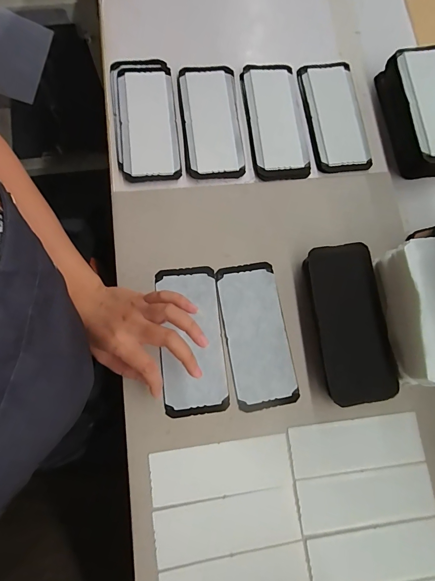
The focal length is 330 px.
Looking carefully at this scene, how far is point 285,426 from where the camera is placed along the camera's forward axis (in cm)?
36.6

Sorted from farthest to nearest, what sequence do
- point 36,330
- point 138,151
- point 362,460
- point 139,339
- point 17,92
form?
1. point 17,92
2. point 138,151
3. point 362,460
4. point 139,339
5. point 36,330

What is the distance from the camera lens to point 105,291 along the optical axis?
373 millimetres

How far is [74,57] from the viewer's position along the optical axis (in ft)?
2.893

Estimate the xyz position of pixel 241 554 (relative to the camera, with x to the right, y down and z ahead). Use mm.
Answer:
(25, 266, 337)

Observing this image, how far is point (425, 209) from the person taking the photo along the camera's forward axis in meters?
0.429

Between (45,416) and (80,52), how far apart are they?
97.1 cm

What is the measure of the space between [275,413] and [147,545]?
183mm

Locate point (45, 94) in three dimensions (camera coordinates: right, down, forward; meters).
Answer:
(-0.480, -0.546, 0.931)

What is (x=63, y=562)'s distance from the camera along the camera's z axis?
55.5 cm

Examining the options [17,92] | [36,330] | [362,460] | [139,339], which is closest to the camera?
[36,330]

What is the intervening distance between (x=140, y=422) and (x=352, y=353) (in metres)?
0.247

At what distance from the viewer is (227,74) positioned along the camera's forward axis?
1.458ft

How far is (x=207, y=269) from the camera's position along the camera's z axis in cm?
40.0

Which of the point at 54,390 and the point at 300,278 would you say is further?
the point at 300,278

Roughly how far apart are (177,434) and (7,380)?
0.193 metres

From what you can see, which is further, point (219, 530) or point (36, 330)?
point (219, 530)

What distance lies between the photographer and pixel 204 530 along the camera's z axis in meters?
0.340

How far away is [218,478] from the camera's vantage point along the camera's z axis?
35.2 cm

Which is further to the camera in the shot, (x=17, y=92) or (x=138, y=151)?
(x=17, y=92)

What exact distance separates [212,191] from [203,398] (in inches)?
9.75

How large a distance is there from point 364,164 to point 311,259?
160 mm

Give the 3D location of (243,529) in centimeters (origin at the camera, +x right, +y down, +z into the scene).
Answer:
(2.7, 24.5, 34.2)
